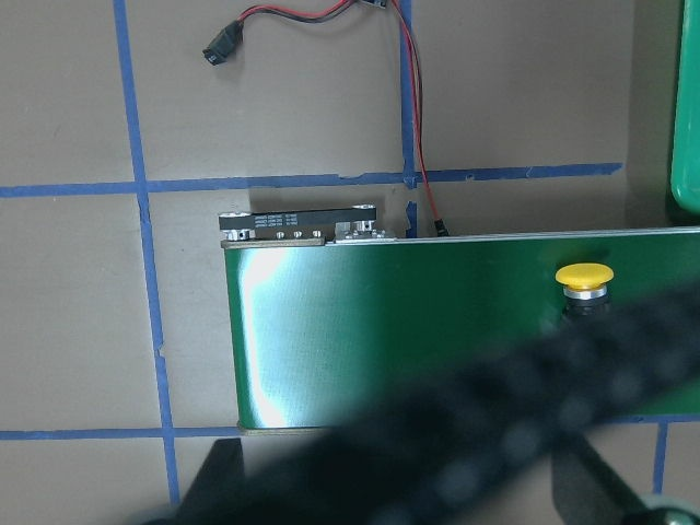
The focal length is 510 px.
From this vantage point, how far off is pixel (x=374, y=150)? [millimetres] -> About 445 millimetres
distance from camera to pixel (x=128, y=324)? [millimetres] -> About 479 millimetres
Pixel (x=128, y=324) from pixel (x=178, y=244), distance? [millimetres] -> About 93 millimetres
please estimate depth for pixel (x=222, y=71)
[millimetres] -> About 435 millimetres
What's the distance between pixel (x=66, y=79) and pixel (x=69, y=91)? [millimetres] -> About 10 millimetres
